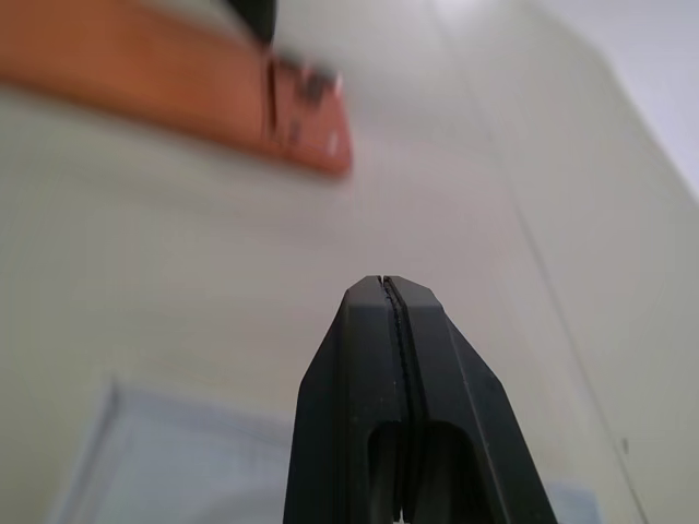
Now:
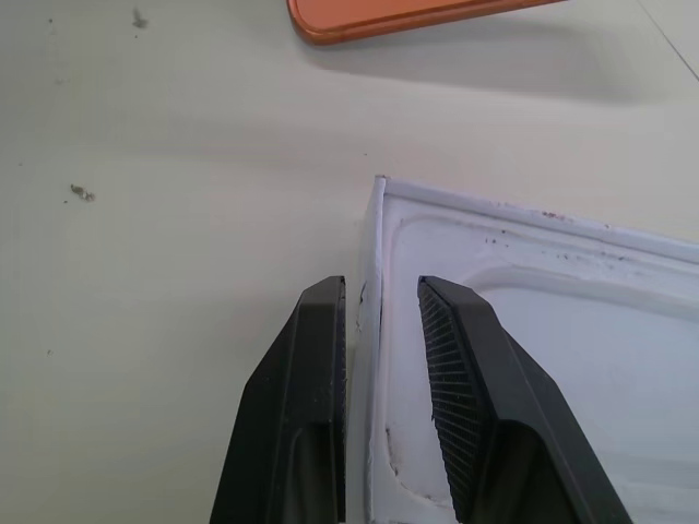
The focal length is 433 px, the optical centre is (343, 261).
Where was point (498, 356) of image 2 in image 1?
on the gripper
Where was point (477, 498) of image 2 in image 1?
on the gripper
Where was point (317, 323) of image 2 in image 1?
on the gripper
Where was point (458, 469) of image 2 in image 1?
on the gripper
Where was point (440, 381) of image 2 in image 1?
on the gripper
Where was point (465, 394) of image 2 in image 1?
on the gripper
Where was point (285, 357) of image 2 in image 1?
on the gripper
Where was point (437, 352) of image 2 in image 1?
on the gripper
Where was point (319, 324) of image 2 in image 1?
on the gripper
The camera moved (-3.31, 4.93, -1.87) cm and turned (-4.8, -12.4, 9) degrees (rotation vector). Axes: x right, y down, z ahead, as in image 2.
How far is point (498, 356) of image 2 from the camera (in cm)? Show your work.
Same point in image 1: it moves with the camera, so can't triangulate
Estimated depth ≈ 6.7 cm
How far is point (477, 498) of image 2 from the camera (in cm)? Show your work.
Same point in image 1: it moves with the camera, so can't triangulate
Estimated depth ≈ 6.5 cm
